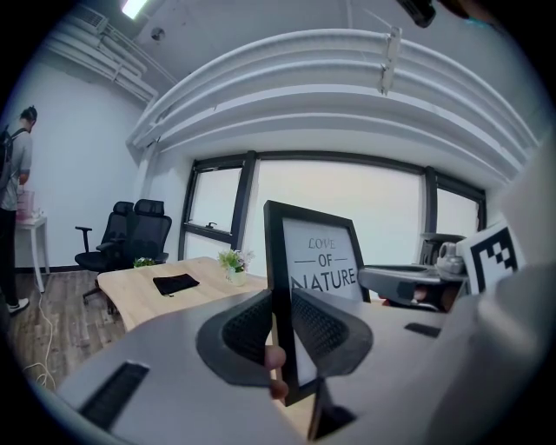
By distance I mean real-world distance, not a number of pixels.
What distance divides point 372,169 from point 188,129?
1955 millimetres

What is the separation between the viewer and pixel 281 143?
1007mm

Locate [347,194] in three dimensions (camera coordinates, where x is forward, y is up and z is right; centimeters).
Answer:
(97.6, 23.1, 54.9)

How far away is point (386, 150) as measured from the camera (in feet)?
2.459

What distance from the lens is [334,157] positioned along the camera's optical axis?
981mm

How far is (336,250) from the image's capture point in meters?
0.148

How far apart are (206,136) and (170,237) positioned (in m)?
1.262

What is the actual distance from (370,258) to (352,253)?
0.989 meters

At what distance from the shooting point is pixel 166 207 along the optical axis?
1250 mm

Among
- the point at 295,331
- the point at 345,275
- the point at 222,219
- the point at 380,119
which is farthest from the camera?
the point at 222,219

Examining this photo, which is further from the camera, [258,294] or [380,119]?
[380,119]

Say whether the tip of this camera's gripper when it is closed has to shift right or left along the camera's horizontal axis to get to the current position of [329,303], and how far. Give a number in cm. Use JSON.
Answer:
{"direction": "right", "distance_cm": 2.5}

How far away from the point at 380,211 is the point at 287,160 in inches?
36.33

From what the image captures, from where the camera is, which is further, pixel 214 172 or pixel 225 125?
pixel 214 172

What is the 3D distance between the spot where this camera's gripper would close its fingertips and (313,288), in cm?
3.0

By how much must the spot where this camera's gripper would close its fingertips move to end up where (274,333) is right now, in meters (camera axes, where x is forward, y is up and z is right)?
(-0.014, -0.045, -0.013)

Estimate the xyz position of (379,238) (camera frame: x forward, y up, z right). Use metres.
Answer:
(0.882, -0.125, 0.780)

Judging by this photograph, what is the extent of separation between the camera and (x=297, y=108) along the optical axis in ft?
2.620

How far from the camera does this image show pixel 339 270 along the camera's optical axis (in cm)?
14.1

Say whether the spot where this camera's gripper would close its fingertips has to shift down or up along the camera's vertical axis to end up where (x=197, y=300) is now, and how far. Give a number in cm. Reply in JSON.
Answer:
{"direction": "down", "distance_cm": 26.8}

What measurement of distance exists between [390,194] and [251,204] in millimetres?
1239

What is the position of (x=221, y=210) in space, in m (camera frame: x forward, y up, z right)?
(1.364, 0.133, -0.650)

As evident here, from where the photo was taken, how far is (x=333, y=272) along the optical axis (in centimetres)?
13.7

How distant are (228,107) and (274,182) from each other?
31.44 inches

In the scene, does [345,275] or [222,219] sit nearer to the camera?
[345,275]

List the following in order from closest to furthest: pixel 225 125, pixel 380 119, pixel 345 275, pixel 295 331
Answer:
pixel 295 331
pixel 345 275
pixel 380 119
pixel 225 125

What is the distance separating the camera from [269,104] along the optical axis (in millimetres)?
813
